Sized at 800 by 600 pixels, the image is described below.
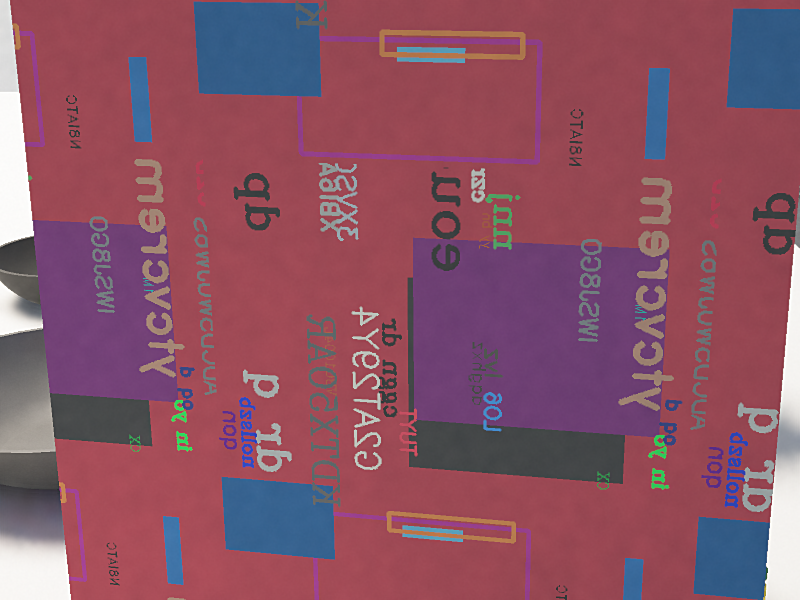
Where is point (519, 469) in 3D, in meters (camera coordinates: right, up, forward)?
(0.035, -0.050, 0.395)

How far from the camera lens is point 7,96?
1682mm

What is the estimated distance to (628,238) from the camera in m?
0.366

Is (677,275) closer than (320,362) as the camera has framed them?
Yes

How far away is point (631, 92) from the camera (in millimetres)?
354

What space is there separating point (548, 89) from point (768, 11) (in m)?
0.059

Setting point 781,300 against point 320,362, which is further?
point 320,362

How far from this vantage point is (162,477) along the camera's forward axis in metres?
0.421

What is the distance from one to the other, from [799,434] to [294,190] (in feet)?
1.359

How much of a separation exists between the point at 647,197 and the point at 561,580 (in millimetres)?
121

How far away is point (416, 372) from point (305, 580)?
0.081 m

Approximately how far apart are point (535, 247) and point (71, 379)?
0.151m

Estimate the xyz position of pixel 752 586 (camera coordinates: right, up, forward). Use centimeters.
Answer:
(10.3, -8.3, 39.2)

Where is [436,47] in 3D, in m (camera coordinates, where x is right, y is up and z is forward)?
(0.010, 0.068, 0.360)

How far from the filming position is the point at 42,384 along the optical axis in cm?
73.9

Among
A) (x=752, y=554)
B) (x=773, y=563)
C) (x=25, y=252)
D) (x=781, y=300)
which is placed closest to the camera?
(x=781, y=300)

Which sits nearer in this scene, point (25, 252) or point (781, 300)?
point (781, 300)

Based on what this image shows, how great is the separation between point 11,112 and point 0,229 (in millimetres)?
525

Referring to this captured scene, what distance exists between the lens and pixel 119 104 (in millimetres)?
384

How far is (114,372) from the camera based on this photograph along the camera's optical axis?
412mm

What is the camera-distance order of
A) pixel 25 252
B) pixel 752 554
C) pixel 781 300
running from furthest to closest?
1. pixel 25 252
2. pixel 752 554
3. pixel 781 300

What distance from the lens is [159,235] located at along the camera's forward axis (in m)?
0.394

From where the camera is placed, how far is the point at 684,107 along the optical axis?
1.156 ft
